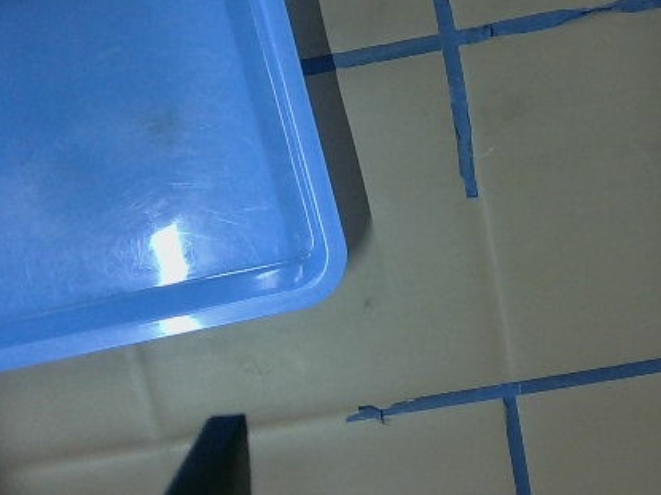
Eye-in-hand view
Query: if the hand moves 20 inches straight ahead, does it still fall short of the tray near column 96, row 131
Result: No
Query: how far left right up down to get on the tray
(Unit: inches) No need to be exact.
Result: Left by 9 inches, up by 2 inches
